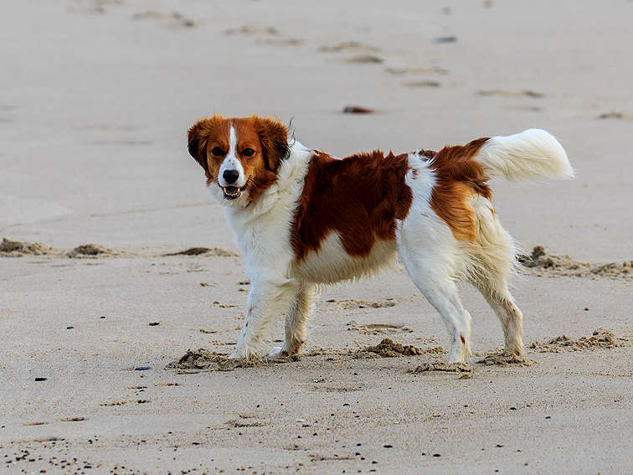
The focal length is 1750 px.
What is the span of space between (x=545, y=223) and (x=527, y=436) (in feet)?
27.5

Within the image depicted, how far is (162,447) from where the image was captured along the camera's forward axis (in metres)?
7.33

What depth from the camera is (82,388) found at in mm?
9023

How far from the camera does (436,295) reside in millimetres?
9422

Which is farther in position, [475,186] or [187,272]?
[187,272]

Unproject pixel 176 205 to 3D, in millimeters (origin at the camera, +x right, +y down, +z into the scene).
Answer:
(-1399, -317, 17421)

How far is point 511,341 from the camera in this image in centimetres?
984

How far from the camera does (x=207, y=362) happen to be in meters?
9.91

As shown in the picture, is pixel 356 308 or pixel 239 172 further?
pixel 356 308

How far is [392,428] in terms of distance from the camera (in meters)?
7.65

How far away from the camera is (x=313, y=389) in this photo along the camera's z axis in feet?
29.1

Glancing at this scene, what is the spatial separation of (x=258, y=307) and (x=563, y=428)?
306cm

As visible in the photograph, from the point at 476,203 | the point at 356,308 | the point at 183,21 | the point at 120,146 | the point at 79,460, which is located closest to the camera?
the point at 79,460

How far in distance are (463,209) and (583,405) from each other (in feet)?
5.54

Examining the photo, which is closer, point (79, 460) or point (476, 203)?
point (79, 460)

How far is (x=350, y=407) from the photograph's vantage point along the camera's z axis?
823 centimetres

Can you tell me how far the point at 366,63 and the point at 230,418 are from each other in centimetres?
2281

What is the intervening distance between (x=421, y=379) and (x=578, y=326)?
216 centimetres

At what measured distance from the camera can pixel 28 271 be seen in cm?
1369

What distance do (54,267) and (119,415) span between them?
5913mm

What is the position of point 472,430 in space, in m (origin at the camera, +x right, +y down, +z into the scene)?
(0.68, 0.84, 7.57)

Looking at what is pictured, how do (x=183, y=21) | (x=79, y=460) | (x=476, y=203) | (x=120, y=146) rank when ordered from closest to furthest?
(x=79, y=460), (x=476, y=203), (x=120, y=146), (x=183, y=21)

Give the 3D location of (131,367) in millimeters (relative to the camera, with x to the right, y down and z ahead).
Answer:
(-1034, 727, 9781)
